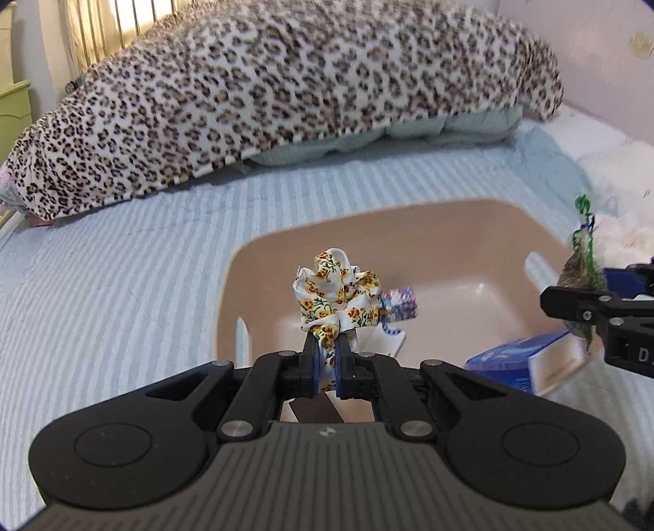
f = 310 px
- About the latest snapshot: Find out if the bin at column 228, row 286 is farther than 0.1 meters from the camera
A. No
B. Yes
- B. Yes
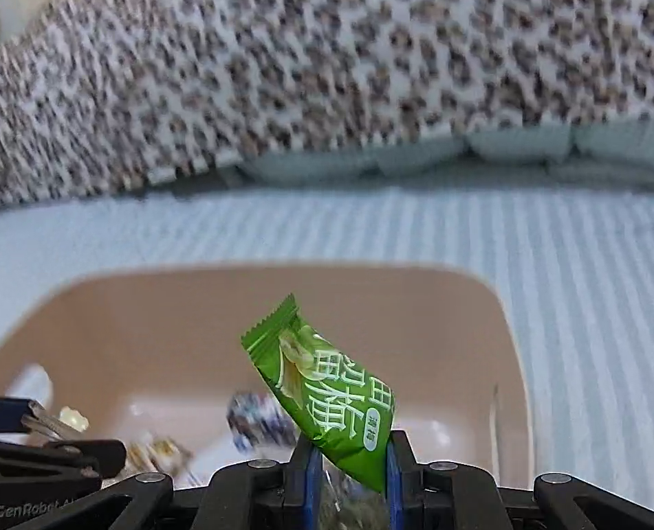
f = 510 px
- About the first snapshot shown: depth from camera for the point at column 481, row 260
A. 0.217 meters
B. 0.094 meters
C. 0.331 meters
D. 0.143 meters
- C. 0.331 meters
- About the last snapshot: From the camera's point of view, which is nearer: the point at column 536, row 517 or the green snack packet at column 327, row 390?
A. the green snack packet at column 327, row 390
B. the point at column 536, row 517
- B. the point at column 536, row 517
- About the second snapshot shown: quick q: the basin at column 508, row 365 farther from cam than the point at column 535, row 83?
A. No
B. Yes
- A. No
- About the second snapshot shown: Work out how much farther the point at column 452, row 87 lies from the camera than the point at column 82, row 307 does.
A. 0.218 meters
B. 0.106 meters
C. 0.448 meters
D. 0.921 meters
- A. 0.218 meters
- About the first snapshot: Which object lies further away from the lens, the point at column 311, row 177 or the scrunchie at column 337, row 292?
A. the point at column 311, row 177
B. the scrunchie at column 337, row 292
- A. the point at column 311, row 177
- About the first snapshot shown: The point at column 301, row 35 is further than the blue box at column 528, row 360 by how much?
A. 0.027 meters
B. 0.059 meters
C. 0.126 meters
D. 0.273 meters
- D. 0.273 meters
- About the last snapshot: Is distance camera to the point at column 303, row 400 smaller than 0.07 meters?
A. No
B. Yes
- A. No
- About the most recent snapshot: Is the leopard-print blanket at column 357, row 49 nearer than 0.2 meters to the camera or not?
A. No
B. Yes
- A. No
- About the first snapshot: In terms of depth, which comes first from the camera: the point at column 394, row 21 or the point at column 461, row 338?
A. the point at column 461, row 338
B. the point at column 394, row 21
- A. the point at column 461, row 338
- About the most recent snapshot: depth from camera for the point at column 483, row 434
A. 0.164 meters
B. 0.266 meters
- B. 0.266 meters
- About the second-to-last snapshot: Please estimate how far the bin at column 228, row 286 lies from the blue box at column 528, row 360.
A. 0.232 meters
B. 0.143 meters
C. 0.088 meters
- A. 0.232 meters
